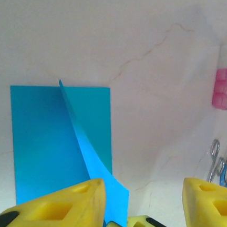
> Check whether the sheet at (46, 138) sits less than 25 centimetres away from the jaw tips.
Yes.
